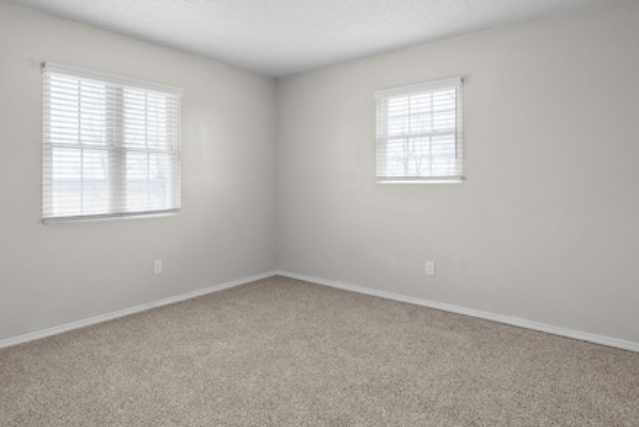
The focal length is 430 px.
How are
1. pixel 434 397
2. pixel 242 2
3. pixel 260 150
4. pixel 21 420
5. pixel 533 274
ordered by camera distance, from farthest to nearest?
1. pixel 260 150
2. pixel 533 274
3. pixel 242 2
4. pixel 434 397
5. pixel 21 420

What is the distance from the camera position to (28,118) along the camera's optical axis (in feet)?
9.77

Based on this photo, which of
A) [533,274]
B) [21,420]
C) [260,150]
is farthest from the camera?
[260,150]

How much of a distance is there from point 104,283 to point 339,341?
2017 millimetres

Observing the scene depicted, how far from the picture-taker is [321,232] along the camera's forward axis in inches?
197

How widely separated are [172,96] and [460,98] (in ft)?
8.76

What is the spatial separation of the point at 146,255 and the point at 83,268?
60 cm

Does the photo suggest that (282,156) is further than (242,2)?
Yes

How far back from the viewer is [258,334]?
11.1ft

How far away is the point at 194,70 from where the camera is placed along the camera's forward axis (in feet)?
13.9

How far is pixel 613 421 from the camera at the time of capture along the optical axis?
2.34m

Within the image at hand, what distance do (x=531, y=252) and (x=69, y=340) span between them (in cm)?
364

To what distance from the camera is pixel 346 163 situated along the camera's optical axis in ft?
15.5

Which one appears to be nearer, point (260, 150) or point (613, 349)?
point (613, 349)

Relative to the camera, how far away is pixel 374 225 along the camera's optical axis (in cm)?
460

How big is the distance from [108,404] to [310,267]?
3.08 meters

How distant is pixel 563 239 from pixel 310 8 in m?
2.61

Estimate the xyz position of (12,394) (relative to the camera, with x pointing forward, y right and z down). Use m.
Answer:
(2.29, -1.70, 1.00)

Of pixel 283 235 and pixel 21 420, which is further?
pixel 283 235

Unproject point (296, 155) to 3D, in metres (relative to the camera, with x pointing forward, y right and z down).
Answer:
(5.11, -0.29, -0.70)

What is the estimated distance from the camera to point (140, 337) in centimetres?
321

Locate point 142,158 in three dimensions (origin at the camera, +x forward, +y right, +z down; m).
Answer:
(3.81, -1.64, -0.51)

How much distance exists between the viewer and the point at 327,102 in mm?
4819
